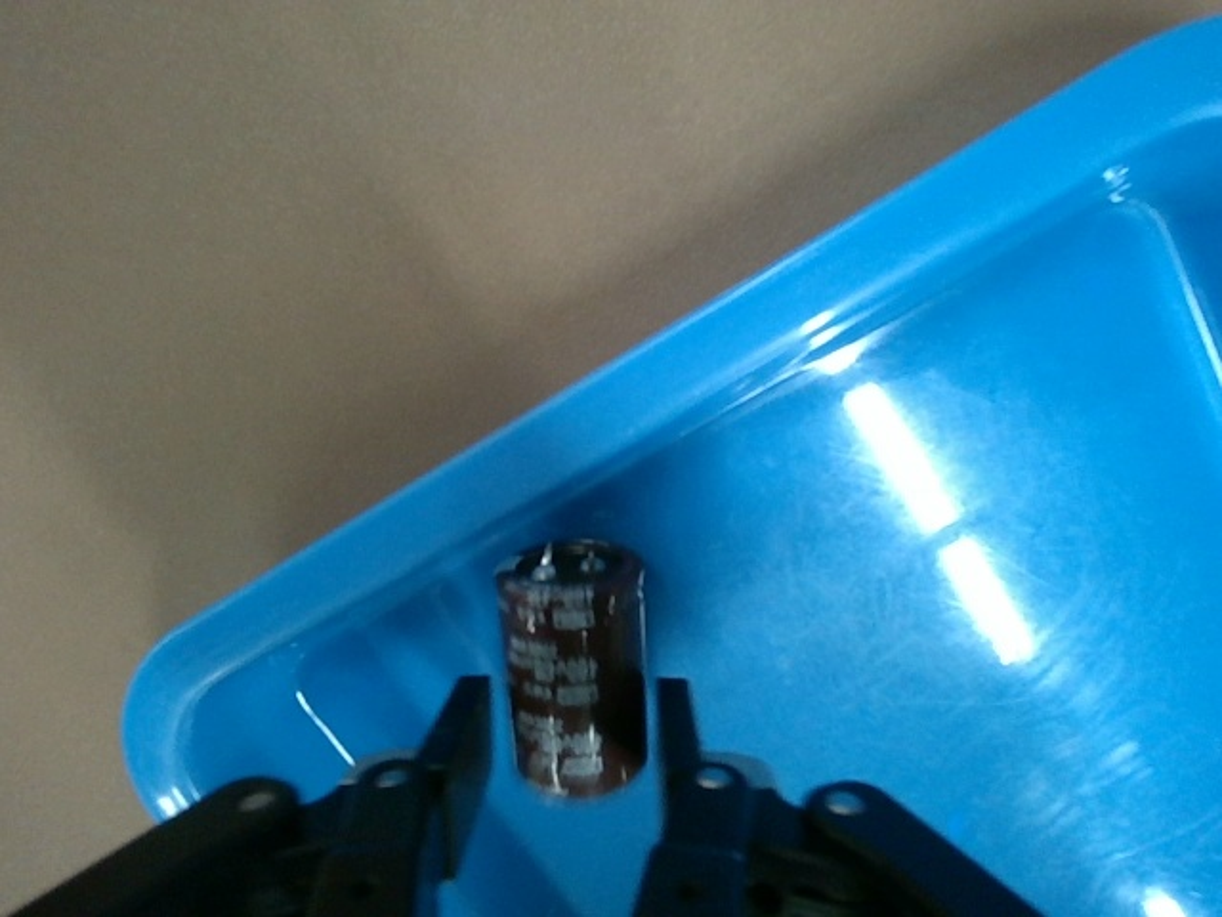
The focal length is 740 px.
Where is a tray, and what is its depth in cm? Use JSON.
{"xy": [993, 381], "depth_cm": 14.6}
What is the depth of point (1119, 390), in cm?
14.4
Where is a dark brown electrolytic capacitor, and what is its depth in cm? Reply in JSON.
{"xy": [571, 669], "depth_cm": 13.2}
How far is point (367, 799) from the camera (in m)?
0.112
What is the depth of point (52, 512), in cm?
17.2
